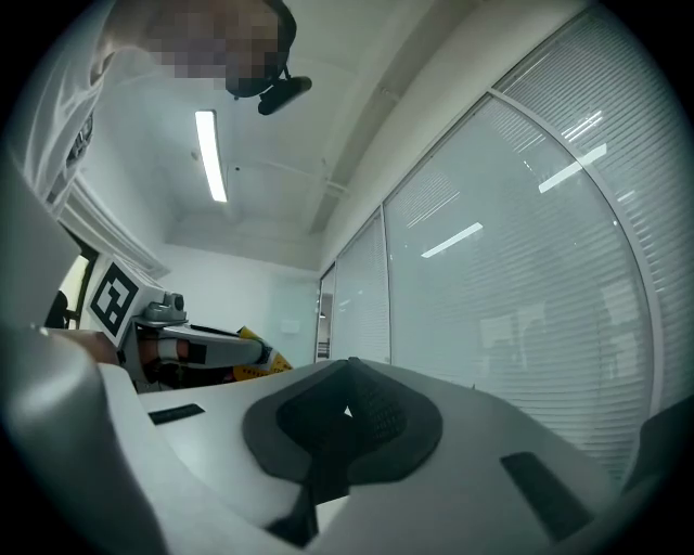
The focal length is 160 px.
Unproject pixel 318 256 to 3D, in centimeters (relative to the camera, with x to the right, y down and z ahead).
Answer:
(-60.9, -38.8, 317.4)

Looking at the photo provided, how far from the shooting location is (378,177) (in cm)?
145.2

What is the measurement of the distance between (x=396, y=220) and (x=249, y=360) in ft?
3.87

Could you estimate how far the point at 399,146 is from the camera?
3.877 feet

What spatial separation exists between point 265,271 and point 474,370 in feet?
9.55

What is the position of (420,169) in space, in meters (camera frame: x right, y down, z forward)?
(0.477, -0.717, 0.941)

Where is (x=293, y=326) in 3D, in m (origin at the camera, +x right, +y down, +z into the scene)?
(-0.904, 0.822, 2.513)

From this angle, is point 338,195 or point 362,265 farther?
point 338,195

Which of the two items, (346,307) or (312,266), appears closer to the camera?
(346,307)

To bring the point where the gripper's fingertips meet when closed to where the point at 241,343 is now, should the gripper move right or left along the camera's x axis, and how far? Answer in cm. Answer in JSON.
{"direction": "left", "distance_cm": 9.8}

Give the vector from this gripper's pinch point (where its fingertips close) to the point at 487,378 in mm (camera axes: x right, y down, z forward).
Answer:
(479, 299, 299)

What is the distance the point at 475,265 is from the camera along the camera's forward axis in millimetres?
550

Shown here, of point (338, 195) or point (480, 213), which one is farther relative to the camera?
point (338, 195)

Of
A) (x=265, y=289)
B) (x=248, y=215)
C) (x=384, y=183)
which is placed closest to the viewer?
(x=384, y=183)

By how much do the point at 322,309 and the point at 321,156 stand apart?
2362 mm

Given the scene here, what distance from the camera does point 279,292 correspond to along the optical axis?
2608 mm

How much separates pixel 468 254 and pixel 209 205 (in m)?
3.77

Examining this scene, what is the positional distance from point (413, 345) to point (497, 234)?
24.43 inches

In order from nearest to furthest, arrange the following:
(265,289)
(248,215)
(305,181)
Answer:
(305,181) < (265,289) < (248,215)

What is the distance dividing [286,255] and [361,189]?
1811mm

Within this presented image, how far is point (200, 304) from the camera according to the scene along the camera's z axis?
6.631 feet

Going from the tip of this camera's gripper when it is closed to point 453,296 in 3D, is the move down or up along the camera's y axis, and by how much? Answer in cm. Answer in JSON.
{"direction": "down", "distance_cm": 3.3}

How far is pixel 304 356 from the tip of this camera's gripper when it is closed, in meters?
2.72

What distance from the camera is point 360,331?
1.28 meters

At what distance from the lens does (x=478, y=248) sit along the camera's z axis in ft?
1.79

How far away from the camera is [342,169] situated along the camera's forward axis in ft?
7.17

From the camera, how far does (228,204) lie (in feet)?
7.66
